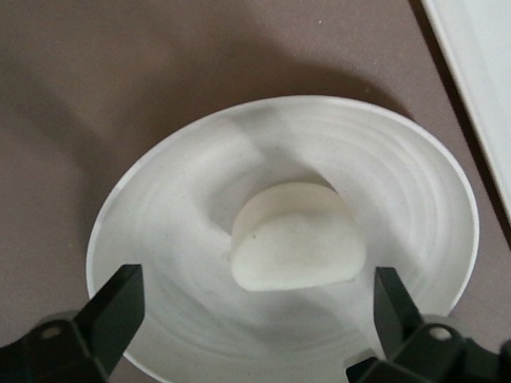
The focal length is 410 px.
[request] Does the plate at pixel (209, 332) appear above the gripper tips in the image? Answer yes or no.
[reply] No.
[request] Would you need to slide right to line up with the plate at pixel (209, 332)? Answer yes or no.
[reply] No.
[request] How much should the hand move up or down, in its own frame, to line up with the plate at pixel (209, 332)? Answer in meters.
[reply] Move 0.061 metres down.
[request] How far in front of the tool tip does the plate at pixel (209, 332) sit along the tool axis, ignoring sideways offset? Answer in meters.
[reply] Something like 0.073 metres.
